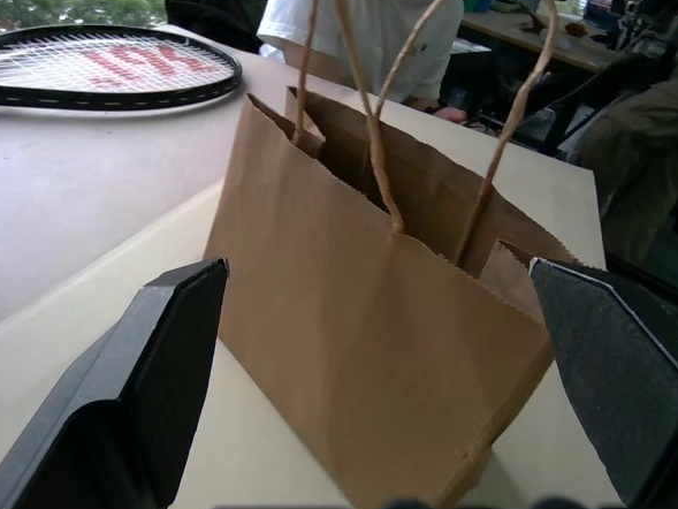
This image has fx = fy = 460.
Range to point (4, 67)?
About 45.3 cm.

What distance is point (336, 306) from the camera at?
Roughly 20.3 cm.

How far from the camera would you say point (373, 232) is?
Roughly 18.4 cm from the viewpoint.

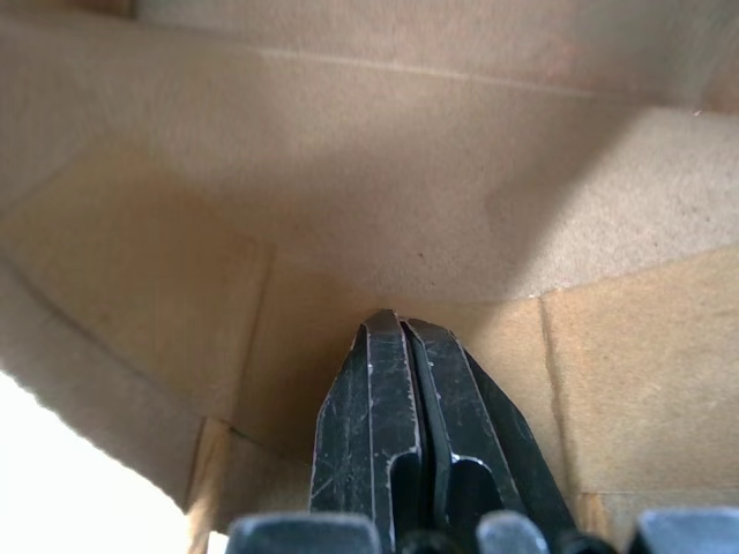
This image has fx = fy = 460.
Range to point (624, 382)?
About 9.2 cm.

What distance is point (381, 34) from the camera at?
Roughly 12.3 cm.

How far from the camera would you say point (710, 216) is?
Roughly 10.8 cm from the viewpoint.

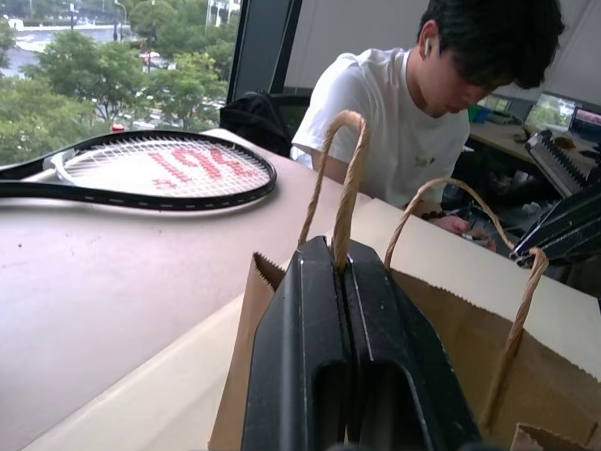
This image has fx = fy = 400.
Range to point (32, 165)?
About 43.9 cm.

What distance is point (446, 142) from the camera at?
Roughly 86.9 cm.

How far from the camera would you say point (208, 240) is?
Roughly 45.8 cm from the viewpoint.

